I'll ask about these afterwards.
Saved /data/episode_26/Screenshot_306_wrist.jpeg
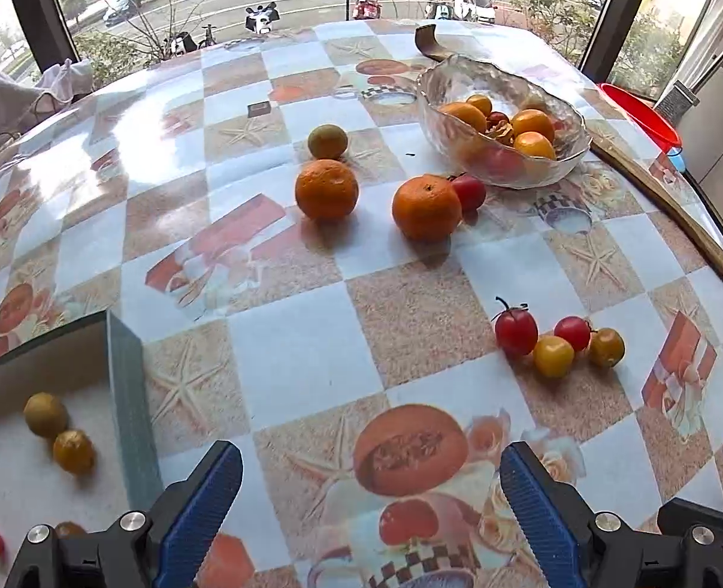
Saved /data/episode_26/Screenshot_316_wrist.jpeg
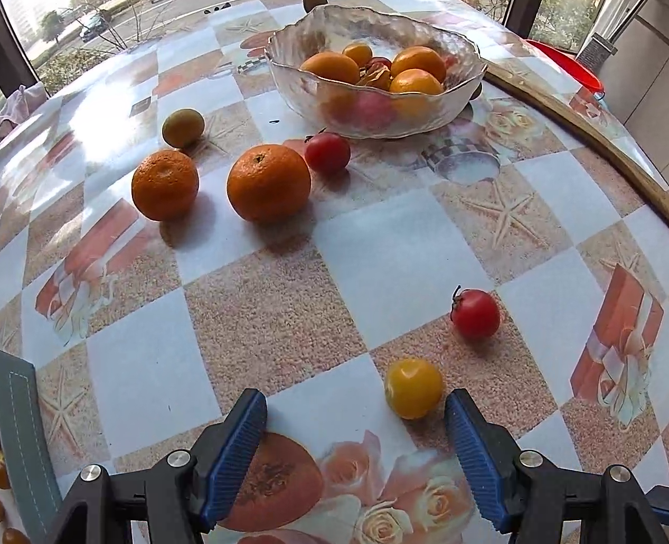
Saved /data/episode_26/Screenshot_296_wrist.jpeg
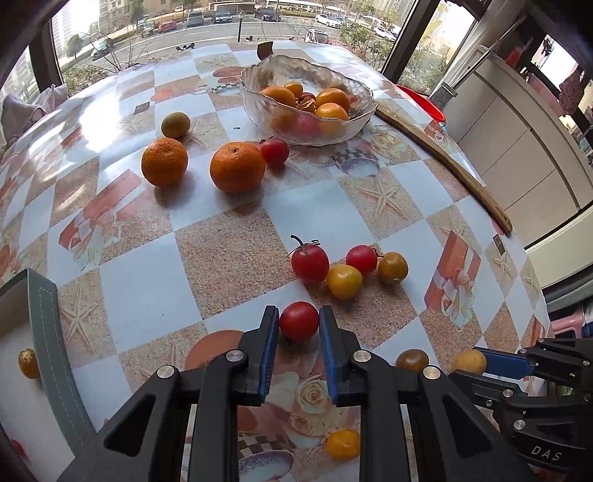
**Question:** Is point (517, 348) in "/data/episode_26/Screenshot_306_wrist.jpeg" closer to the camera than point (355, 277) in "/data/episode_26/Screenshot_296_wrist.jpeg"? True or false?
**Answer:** False

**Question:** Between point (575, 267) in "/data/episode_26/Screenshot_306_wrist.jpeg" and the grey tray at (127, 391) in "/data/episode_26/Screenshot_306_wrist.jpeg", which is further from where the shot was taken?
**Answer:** Point (575, 267) in "/data/episode_26/Screenshot_306_wrist.jpeg"

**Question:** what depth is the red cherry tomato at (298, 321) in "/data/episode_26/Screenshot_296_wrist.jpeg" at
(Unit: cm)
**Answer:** 11.4 centimetres

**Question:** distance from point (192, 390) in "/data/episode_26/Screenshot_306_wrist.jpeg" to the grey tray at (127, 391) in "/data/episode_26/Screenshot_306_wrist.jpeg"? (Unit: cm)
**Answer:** 3.4 centimetres

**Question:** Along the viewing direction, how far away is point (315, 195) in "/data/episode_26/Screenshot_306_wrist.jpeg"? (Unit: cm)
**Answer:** 19.7 centimetres

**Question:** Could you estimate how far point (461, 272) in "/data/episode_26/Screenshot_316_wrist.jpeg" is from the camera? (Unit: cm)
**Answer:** 14.2 centimetres

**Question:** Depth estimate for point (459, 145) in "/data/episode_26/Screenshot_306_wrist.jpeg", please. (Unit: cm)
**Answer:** 20.8 centimetres

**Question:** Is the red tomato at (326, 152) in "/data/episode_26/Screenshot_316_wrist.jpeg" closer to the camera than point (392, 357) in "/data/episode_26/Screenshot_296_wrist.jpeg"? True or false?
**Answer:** False

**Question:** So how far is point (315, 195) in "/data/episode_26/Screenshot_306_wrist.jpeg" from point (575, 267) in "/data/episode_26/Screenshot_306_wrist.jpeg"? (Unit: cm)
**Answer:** 16.6 centimetres

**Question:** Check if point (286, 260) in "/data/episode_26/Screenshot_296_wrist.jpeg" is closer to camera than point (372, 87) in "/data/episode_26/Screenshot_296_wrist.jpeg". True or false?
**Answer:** True

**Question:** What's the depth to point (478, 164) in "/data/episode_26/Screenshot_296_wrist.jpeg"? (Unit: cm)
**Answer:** 112.8 centimetres

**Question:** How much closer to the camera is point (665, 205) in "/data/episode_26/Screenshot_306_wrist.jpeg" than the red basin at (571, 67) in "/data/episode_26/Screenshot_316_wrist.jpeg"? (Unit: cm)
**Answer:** 54.9 centimetres

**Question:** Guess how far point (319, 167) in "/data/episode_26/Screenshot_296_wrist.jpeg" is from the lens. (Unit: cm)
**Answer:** 18.5 centimetres

